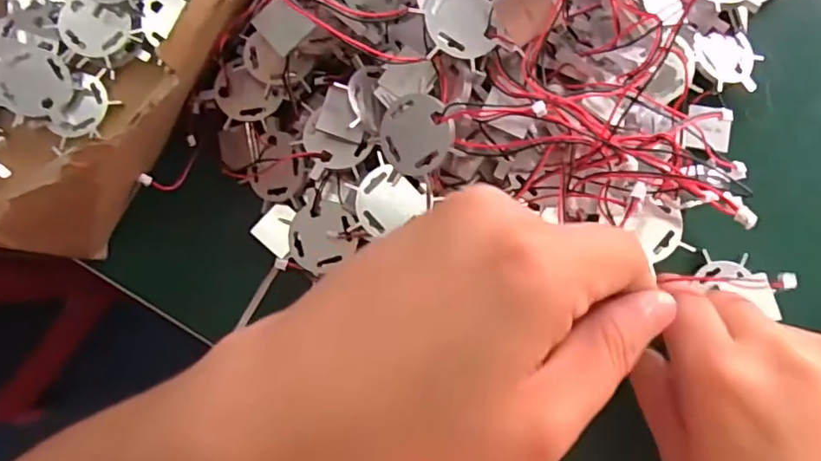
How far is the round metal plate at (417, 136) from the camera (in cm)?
22.0
